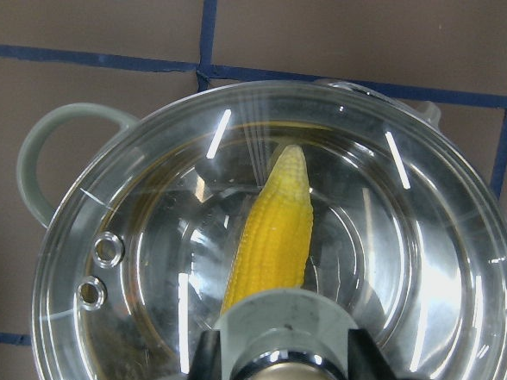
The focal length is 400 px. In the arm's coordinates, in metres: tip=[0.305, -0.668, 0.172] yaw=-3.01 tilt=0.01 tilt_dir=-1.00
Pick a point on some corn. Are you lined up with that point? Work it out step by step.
Corn: at (273, 247)
Spot straight below the gripper: (283, 351)
Offset right in the image ≈ -0.001 m
Offset up in the image ≈ 0.026 m
Image right, in the arm's axes = (cos(yaw), sin(yaw)) = (cos(-3.01), sin(-3.01)) = (-0.991, -0.131)
Image up, in the arm's axes = (-sin(yaw), cos(yaw)) = (0.131, -0.991)
Move = offset right × image right + offset up × image up = -0.001 × (-0.991, -0.131) + 0.026 × (0.131, -0.991) = (0.004, -0.026) m
Target = tip + move = (0.305, -0.668) + (0.004, -0.026) = (0.309, -0.694) m
Length of the move = √(0.004² + (-0.026)²) = 0.026 m
Lined up (within 0.02 m)? 0.026 ≥ 0.02, so no
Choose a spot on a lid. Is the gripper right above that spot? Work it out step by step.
Lid: at (413, 252)
Spot straight below the gripper: (283, 351)
Offset right in the image ≈ 0.089 m
Offset up in the image ≈ 0.017 m
Image right, in the arm's axes = (cos(yaw), sin(yaw)) = (cos(-3.01), sin(-3.01)) = (-0.991, -0.131)
Image up, in the arm's axes = (-sin(yaw), cos(yaw)) = (0.131, -0.991)
Move = offset right × image right + offset up × image up = 0.089 × (-0.991, -0.131) + 0.017 × (0.131, -0.991) = (-0.086, -0.029) m
Target = tip + move = (0.305, -0.668) + (-0.086, -0.029) = (0.219, -0.697) m
Length of the move = √((-0.086)² + (-0.029)²) = 0.091 m
Lined up (within 0.02 m)? 0.091 ≥ 0.02, so no
